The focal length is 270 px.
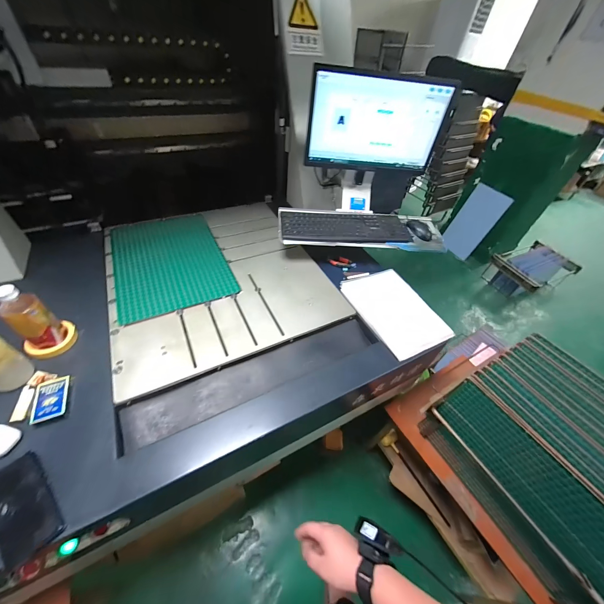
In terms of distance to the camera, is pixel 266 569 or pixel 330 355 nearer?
pixel 330 355

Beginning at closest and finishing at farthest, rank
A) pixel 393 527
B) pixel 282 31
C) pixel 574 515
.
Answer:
1. pixel 574 515
2. pixel 282 31
3. pixel 393 527

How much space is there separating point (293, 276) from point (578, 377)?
0.851 metres

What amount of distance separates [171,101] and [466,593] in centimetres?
226.5

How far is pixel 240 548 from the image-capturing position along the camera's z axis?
1.070 metres

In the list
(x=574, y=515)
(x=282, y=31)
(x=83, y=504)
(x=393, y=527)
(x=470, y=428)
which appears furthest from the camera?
(x=393, y=527)

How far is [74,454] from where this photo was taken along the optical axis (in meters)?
0.521

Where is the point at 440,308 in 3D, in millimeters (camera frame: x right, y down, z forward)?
(1058, 50, 2038)

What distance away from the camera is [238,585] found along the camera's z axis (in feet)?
3.280

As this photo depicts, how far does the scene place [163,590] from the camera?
0.965 metres

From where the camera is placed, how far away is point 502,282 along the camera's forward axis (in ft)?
7.360

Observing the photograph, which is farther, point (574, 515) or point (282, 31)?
point (282, 31)

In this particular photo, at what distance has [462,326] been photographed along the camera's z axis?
2.008m

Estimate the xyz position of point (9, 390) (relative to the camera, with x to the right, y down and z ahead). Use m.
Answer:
(-0.664, 0.201, 0.605)

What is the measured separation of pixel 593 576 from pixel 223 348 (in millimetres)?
960

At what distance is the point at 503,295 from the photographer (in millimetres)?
2290

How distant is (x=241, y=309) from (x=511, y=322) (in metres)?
2.177

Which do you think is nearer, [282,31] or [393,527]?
[282,31]

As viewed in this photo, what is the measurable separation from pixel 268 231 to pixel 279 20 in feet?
2.217

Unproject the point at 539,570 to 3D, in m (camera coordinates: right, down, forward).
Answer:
(0.603, 0.680, 0.675)

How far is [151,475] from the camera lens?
1.680ft

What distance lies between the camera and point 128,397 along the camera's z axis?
59.2cm

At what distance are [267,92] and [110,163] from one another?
928 millimetres
